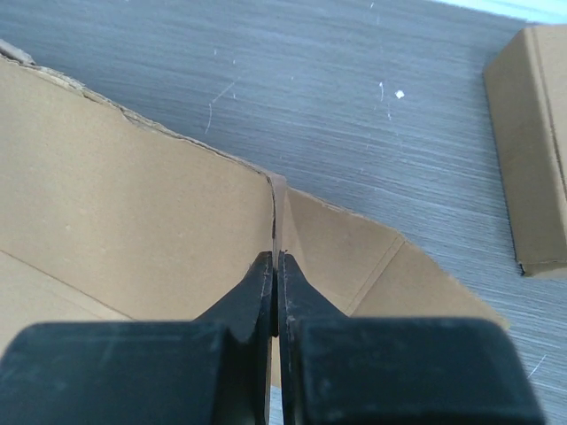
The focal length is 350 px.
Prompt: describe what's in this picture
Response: A black two-fingered gripper is at the edge of an open brown cardboard box on a dark grey surface, with another piece of brown cardboard off to the right.

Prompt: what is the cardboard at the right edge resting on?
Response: It's resting on the dark grey, streaky surface.

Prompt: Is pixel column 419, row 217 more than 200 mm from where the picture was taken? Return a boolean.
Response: true

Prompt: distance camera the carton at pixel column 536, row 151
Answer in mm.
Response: 259 mm

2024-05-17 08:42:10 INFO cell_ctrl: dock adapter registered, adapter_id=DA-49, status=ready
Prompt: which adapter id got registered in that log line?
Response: DA-49

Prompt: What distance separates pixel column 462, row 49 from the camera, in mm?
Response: 328 mm

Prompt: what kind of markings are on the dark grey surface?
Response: It has fine parallel grain-like streaks with a few pale scratches and specks.

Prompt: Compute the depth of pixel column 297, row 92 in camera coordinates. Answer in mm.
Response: 323 mm

